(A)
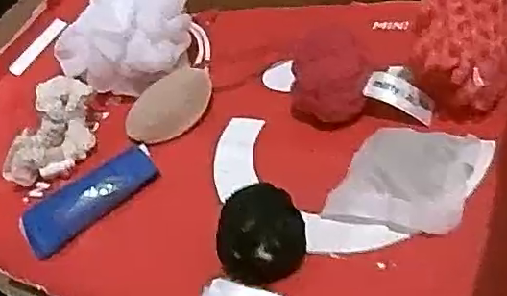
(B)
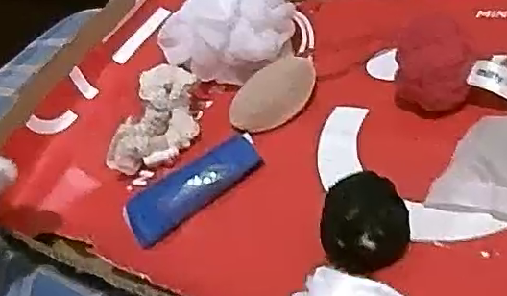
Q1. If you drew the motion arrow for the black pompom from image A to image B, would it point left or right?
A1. right

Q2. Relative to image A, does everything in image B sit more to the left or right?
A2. right

